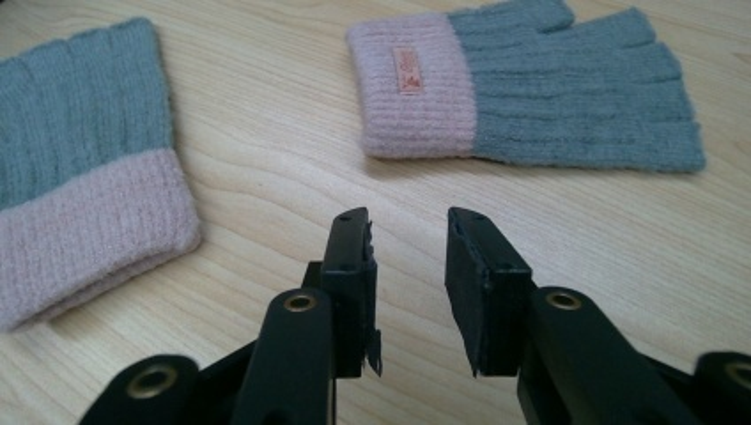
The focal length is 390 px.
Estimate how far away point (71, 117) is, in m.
0.188
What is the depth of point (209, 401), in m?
0.062
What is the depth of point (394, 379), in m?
0.142
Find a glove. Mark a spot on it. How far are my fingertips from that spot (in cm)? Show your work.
Where the fingertips would meet: pixel (405, 241), depth ≈ 11.2 cm
Glove: pixel (521, 87), depth ≈ 18.9 cm
Ahead = object depth − fingertip depth = 18.9 − 11.2 = 7.7 cm
Right of the fingertips ≈ 6.4 cm
Down from the fingertips ≈ -7.0 cm
Total distance = √(ahead² + right² + down²) = √(7.7² + 6.4² + (-7.0)²) = 12.2 cm
